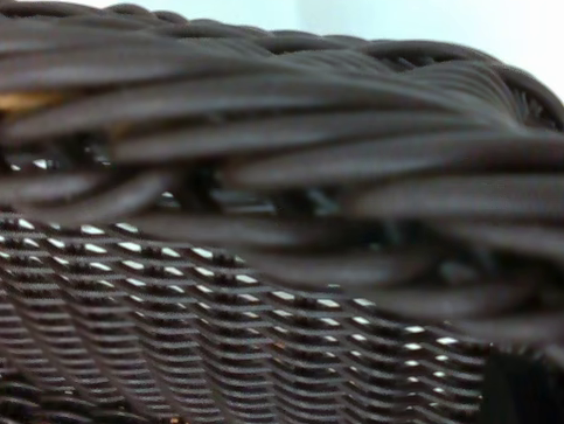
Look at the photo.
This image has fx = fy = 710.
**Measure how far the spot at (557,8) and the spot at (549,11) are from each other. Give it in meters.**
About 0.003 metres.

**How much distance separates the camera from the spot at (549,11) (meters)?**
Around 0.307 metres.

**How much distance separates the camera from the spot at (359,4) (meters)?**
0.350 metres.

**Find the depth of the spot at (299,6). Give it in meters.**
About 0.367 metres from the camera.

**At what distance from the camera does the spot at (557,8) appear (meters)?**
0.305 metres.

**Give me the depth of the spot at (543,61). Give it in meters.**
It's about 0.314 metres away.

